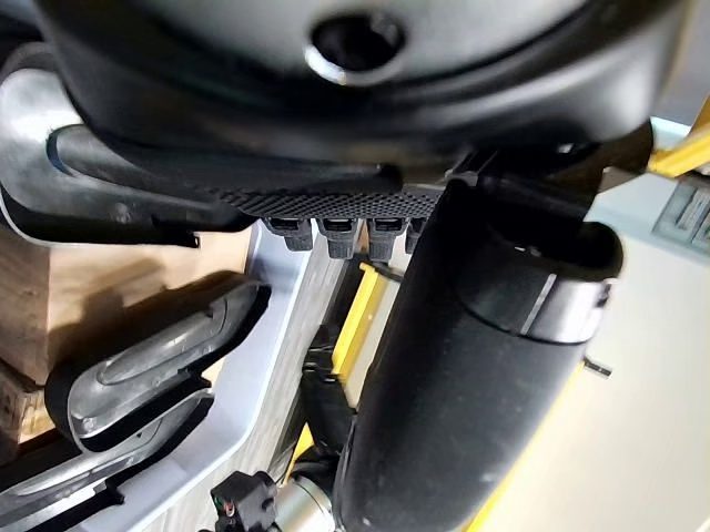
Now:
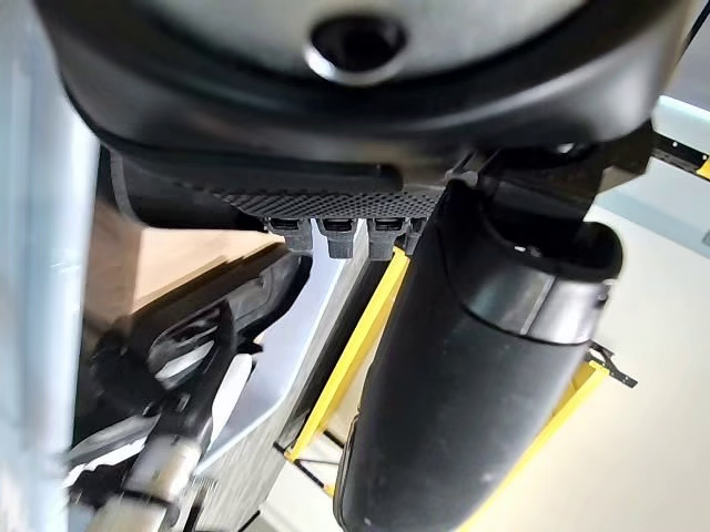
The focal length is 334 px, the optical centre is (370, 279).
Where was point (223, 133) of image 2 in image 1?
on the gripper
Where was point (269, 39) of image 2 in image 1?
on the gripper
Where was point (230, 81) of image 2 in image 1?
on the gripper
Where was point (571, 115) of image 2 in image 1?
on the gripper
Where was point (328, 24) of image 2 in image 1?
on the gripper
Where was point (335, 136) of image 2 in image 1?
on the gripper
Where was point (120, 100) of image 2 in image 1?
on the gripper
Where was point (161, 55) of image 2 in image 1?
on the gripper
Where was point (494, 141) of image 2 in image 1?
on the gripper
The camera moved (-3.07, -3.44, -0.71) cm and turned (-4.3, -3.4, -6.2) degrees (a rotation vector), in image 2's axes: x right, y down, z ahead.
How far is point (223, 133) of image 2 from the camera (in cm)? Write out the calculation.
In image 1: it moves with the camera, so can't triangulate
Depth by eye: about 4.9 cm
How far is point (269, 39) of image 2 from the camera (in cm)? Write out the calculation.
In image 1: it moves with the camera, so can't triangulate
Depth by eye: about 4.0 cm
